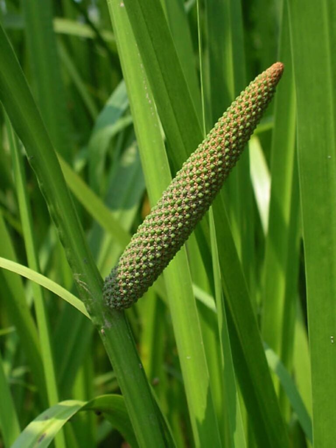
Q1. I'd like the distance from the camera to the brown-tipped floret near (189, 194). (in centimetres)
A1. It's roughly 21.9 centimetres from the lens.

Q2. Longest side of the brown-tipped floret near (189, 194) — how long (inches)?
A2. 2.8 inches end to end.

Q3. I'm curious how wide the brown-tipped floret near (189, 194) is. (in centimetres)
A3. Just about 1.1 centimetres.

